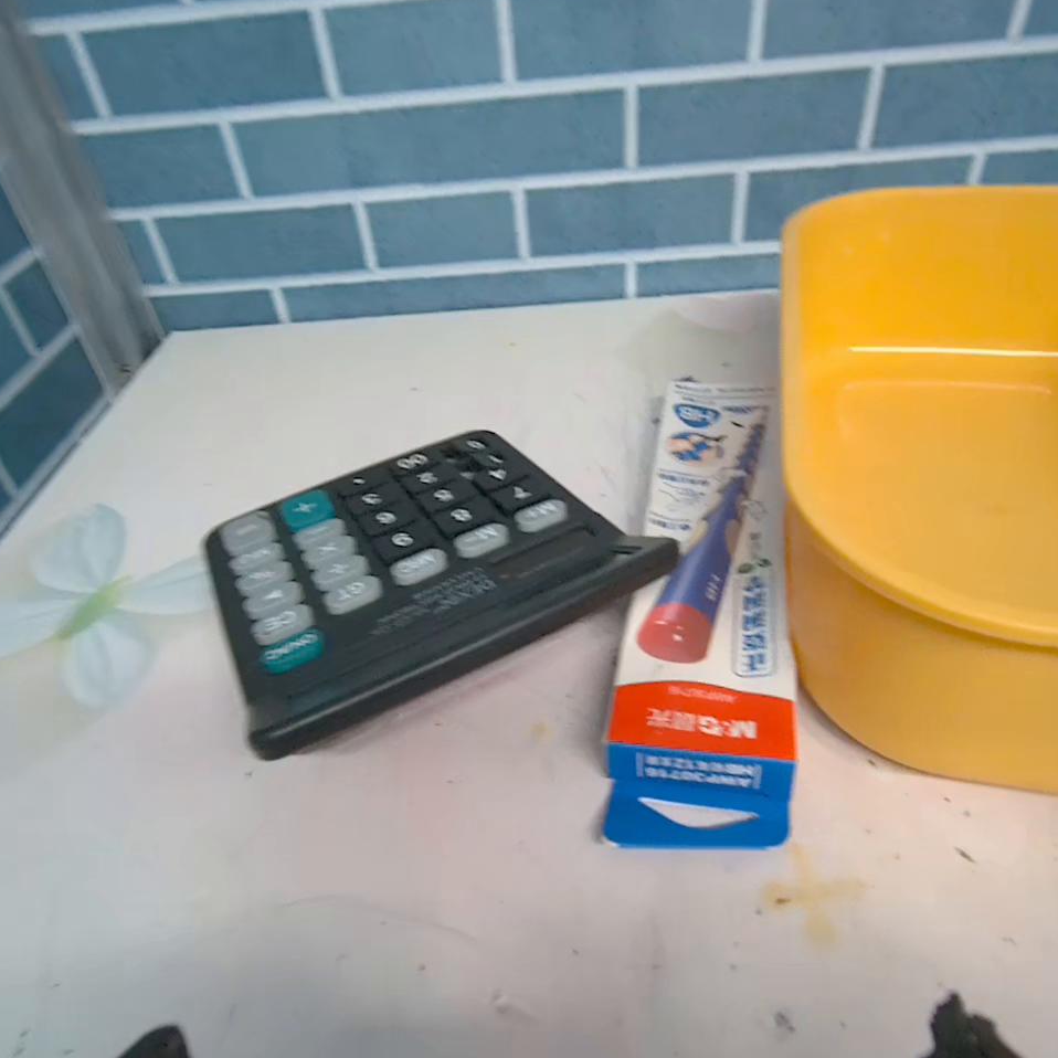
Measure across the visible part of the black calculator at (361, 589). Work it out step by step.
Physical size ≈ 11.6 cm
Endpoints: (230, 650), (573, 493)
Apparent size = √((573 − 230)² + (650 − 493)²) = 377 px
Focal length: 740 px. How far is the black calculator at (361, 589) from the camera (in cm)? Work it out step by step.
Depth = focal length × physical size ÷ apparent size = 740 × 11.6 ÷ 377 = 22.8 cm
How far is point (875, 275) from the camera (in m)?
0.318
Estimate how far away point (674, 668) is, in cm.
20.5
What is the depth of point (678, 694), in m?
0.199
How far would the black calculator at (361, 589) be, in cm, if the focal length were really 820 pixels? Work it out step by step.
Depth = focal length × physical size ÷ apparent size = 820 × 11.6 ÷ 377 = 25.2 cm
